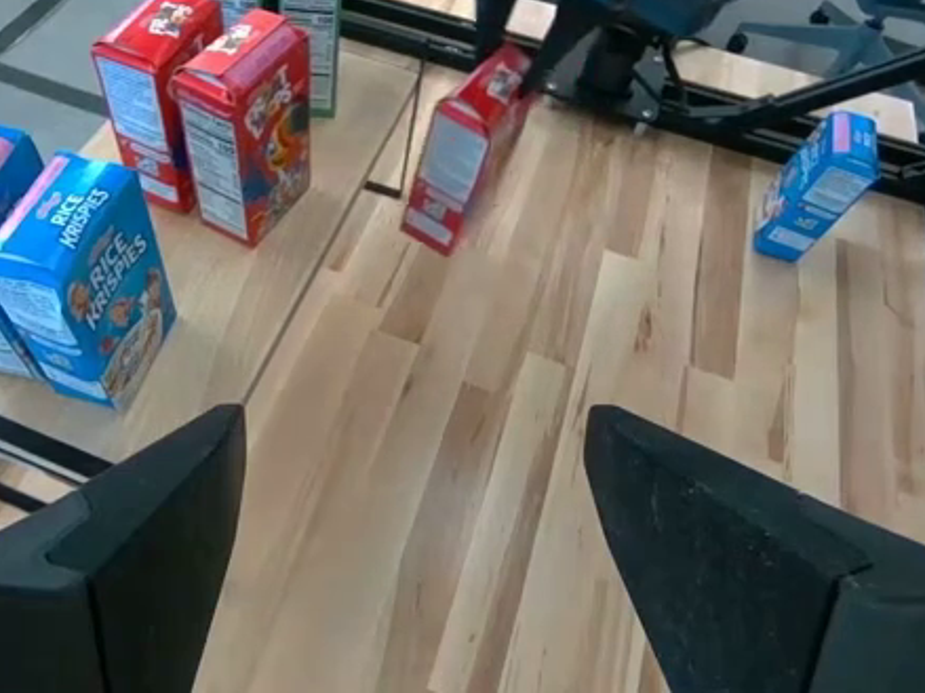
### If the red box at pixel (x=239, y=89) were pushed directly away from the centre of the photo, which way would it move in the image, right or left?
Left.

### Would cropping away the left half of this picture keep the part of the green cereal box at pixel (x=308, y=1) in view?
No.

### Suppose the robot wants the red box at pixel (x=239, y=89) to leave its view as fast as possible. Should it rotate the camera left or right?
Right.

